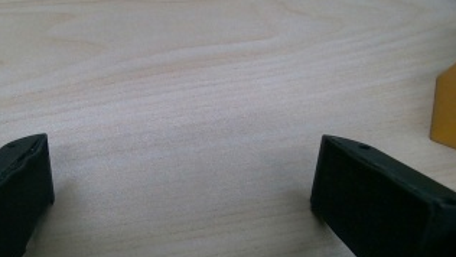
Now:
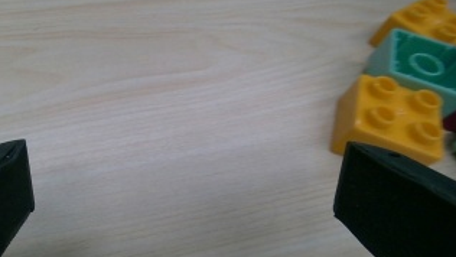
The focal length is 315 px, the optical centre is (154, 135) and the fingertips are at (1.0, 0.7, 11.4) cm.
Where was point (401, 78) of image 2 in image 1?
out of view
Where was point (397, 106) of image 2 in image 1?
out of view
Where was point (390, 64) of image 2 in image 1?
out of view
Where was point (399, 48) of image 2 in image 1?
out of view
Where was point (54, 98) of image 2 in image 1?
[94, 71]
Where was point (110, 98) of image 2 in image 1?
[159, 72]
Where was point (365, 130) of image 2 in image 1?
out of view
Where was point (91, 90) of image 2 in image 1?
[137, 62]
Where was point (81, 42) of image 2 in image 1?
[124, 7]
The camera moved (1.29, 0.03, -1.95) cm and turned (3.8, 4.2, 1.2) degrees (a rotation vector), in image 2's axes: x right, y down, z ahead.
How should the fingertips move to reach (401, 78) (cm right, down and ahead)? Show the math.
Match in image 1: out of view, so can't triangulate
Estimated depth ≈ 13.0 cm
Right of the camera ≈ 10.4 cm
Down from the camera ≈ -2.4 cm
Offset = (right, down, depth) - fingertips = (10.4, -2.4, 13.0) - (1.0, 0.7, 11.4) = (9.4, -3.1, 1.6) cm
Would the fingertips close on that exact spot? no
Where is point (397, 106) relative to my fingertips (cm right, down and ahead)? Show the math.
Match in image 1: out of view, so can't triangulate
Estimated depth ≈ 12.6 cm
Right of the camera ≈ 9.9 cm
Down from the camera ≈ -1.2 cm
Offset = (right, down, depth) - fingertips = (9.9, -1.2, 12.6) - (1.0, 0.7, 11.4) = (8.9, -1.9, 1.2) cm
Would the fingertips close on that exact spot? no
